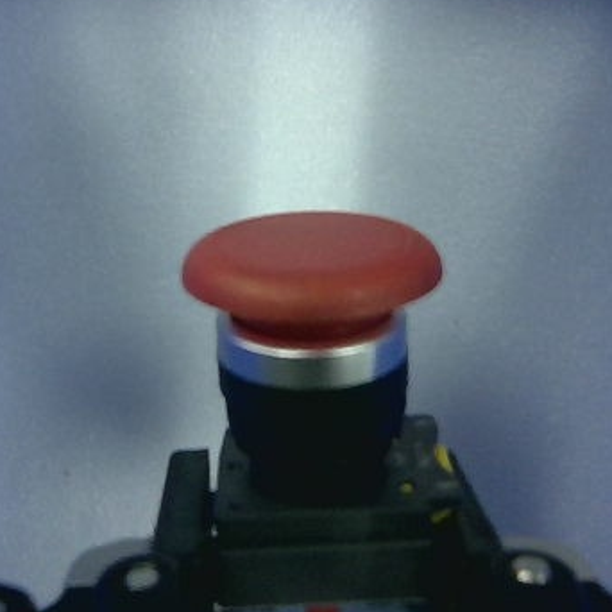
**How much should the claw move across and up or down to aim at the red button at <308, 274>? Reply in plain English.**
3 mm to the left and 50 mm up, then it's aligned.

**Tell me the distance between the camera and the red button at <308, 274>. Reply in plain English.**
Somewhere near 129 mm.

